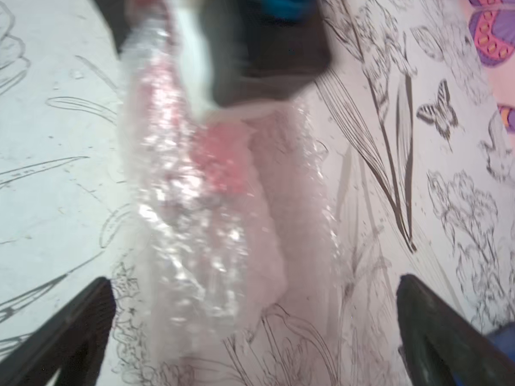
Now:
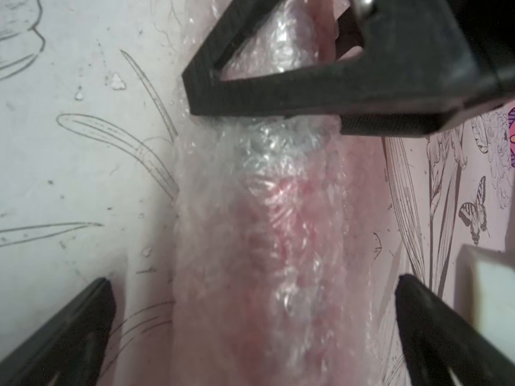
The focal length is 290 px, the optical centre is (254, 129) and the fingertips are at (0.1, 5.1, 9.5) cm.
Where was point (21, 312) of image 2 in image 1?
[51, 208]
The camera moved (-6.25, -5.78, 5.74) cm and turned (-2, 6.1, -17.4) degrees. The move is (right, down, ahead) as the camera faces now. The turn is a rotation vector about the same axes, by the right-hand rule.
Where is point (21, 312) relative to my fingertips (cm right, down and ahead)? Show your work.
In image 1: (51, 208)
Lens distortion: small
With the camera's turn undone = (51, 208) rotated by (2, -6.1, 17.4) degrees = (-12, 130)
Parallax in y = 130 - 312 = -182 px
Pixels from centre = 130 - 129 = 1 px
Depth = (focal length · move down - pixels from centre · move ahead) / parallax = (290 · (-5.78) - 1 · 5.74) / (-182) = (-1676.2 - 5.74) / (-182) = -1681.94 / (-182) = 9.2 cm
Right of the camera ≈ -7.4 cm
Down from the camera ≈ 5.4 cm
Offset = (right, down, depth) - fingertips = (-7.4, 5.4, 9.2) - (0.1, 5.1, 9.5) = (-7.5, 0.3, -0.3) cm
Between the fingers? no
